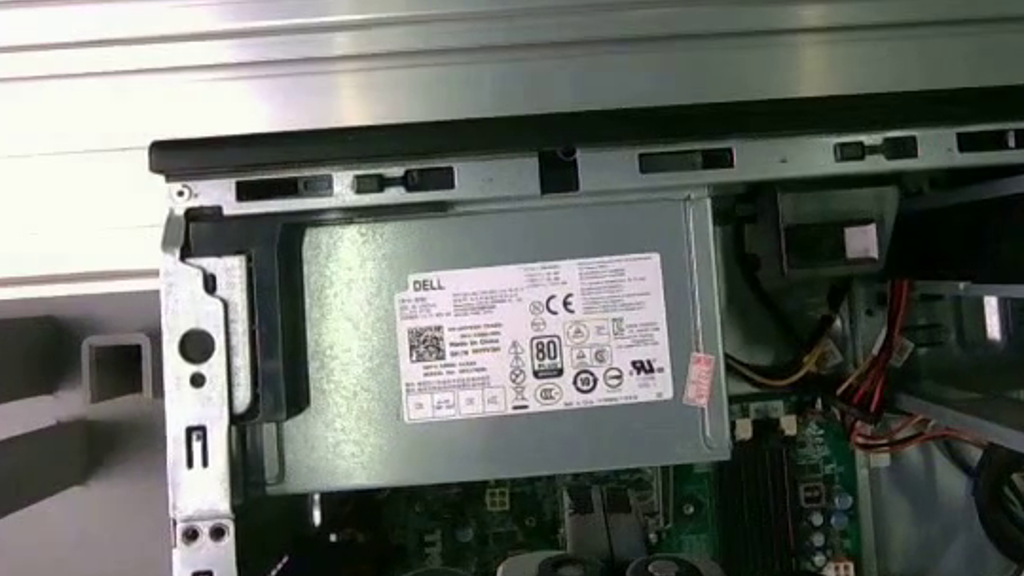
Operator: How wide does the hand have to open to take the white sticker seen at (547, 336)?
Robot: about 0.042 m
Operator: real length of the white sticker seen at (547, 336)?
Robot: about 0.077 m
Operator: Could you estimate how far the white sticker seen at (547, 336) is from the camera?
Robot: about 0.215 m
